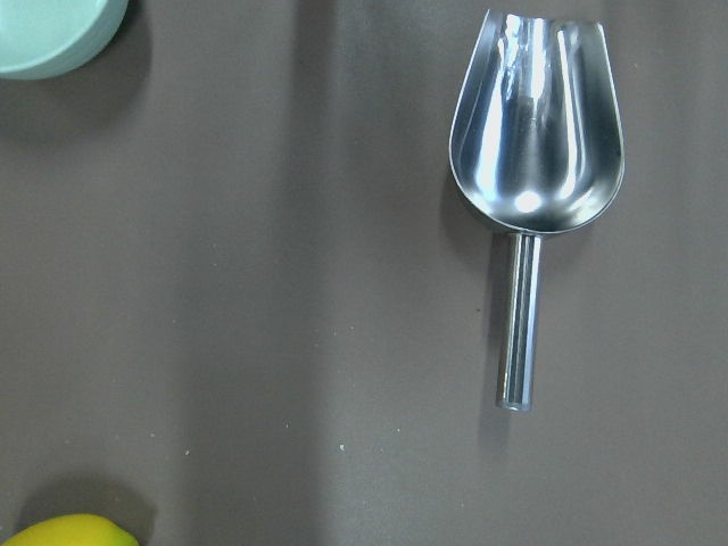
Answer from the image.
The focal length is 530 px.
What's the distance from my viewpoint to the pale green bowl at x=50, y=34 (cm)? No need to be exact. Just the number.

33

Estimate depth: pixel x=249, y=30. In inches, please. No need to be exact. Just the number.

13

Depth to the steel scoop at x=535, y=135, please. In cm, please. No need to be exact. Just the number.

31

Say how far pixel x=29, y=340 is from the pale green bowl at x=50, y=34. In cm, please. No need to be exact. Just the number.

19

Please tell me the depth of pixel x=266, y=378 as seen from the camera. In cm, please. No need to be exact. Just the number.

33

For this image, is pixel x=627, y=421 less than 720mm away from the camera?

Yes.

